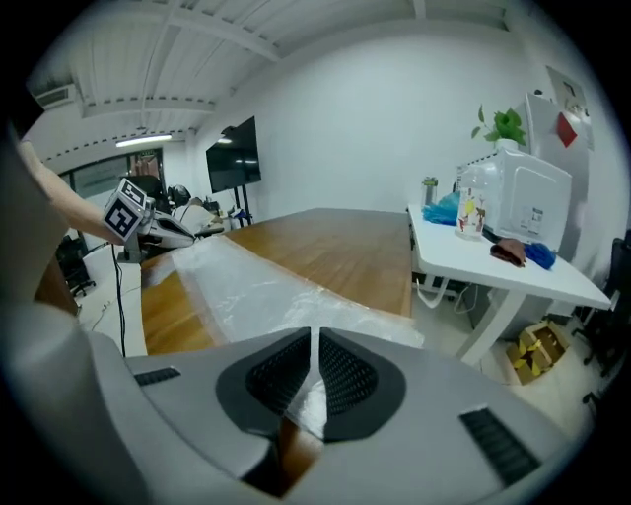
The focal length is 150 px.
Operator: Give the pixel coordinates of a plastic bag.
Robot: x=247, y=285
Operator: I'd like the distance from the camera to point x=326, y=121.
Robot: 112.3 cm
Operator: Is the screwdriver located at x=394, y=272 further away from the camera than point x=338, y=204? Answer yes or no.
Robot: not in this picture
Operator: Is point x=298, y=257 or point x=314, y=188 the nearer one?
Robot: point x=298, y=257
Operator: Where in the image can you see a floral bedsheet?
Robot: no floral bedsheet in this image
